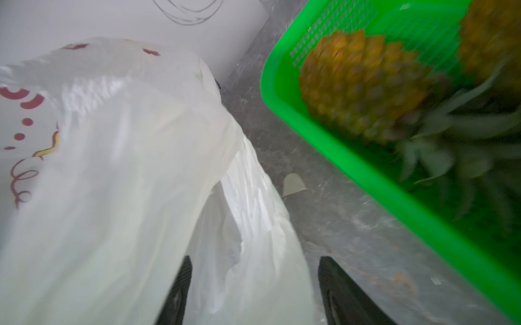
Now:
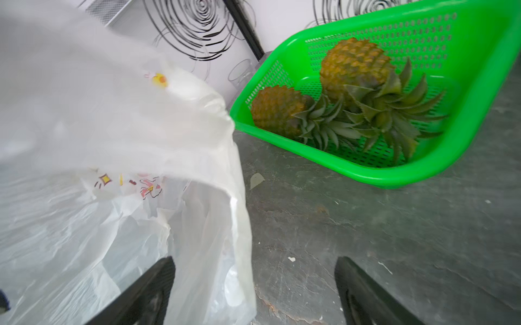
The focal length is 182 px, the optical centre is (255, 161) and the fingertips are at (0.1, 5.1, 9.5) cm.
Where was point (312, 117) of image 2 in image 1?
[455, 139]
